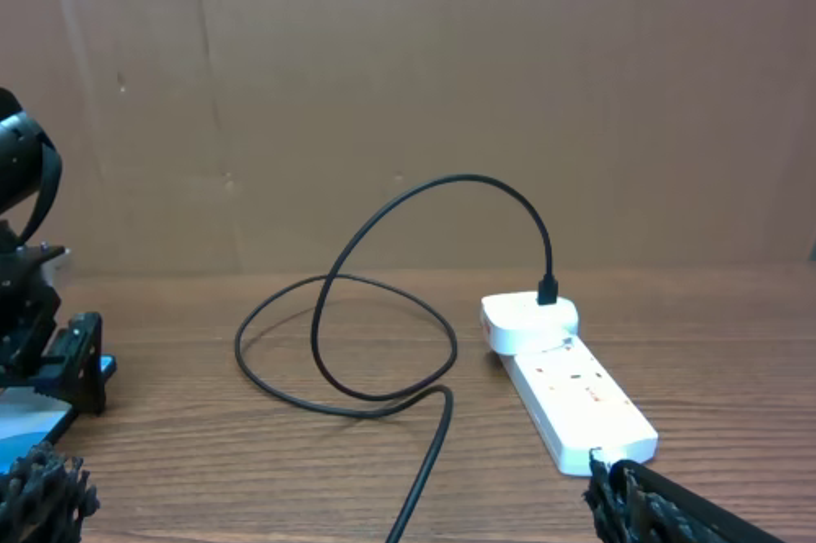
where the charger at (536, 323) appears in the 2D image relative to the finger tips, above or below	above
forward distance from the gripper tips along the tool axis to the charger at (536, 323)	28.4 cm
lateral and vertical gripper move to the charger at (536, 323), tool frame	14.1 cm to the right / 11.8 cm down
